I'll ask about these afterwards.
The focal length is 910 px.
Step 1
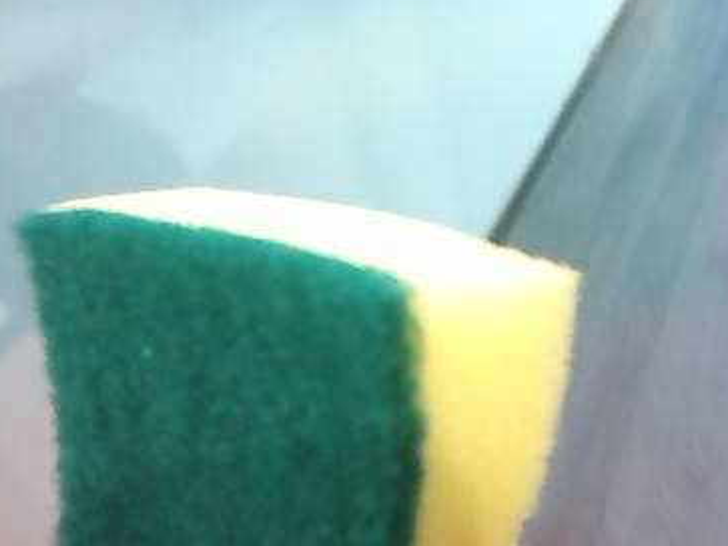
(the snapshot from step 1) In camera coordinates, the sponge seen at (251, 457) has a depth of 0.11 m.
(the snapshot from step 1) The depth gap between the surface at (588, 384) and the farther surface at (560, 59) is 0.52 m.
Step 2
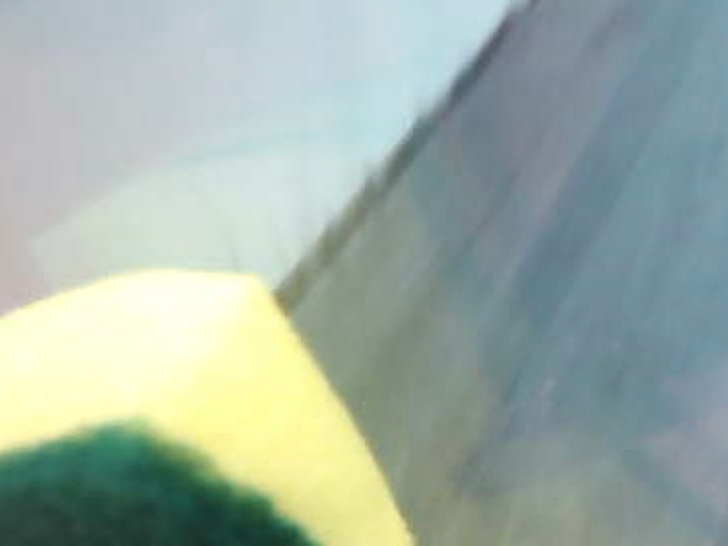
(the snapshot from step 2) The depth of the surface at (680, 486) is 1.06 m.
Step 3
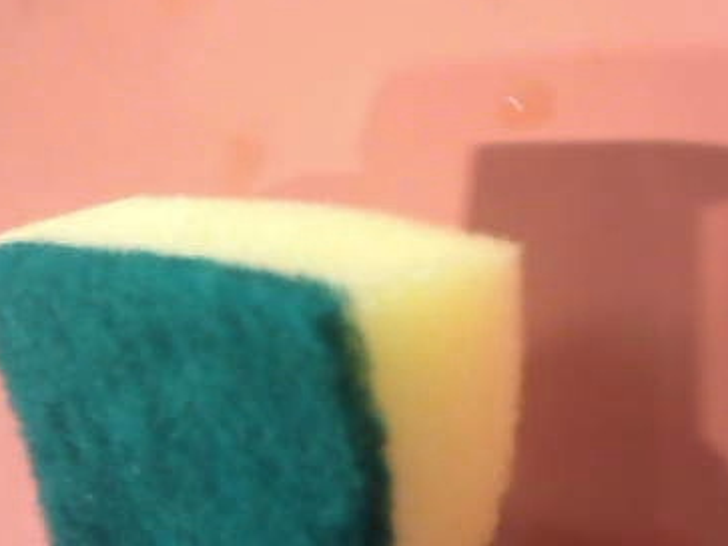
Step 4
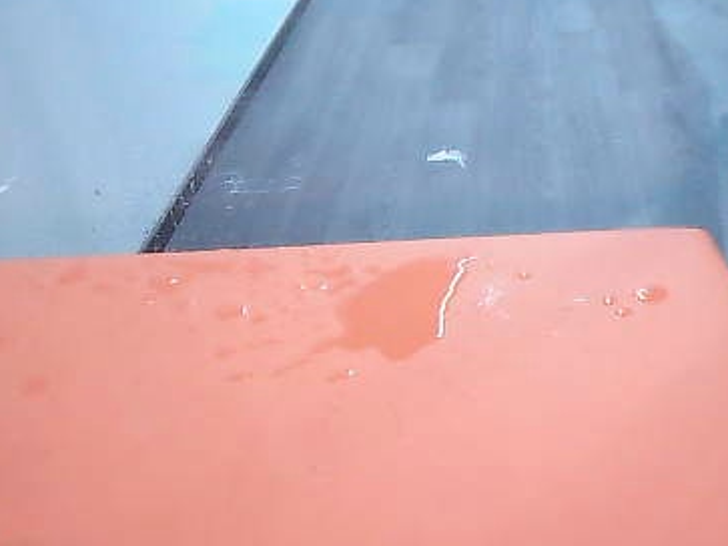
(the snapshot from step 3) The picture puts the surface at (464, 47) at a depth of 0.20 m.
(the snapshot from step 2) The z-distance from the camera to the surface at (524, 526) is 1.05 m.
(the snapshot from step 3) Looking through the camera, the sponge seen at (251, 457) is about 0.11 m away.
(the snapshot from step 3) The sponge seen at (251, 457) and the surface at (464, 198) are 0.10 m apart.
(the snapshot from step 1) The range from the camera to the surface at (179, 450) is 0.11 m.
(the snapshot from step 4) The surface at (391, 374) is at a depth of 0.41 m.
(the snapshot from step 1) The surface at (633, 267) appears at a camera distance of 1.58 m.
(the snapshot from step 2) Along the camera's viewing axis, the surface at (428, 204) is 1.44 m out.
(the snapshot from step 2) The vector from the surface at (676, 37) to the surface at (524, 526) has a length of 1.09 m.
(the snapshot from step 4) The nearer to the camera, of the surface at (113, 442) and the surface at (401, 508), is the surface at (401, 508).
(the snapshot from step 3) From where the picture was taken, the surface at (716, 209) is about 0.15 m away.
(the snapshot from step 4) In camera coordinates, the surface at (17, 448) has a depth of 0.40 m.
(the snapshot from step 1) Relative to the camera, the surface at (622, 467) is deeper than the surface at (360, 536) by 1.15 m.
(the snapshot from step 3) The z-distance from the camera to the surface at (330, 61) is 0.23 m.
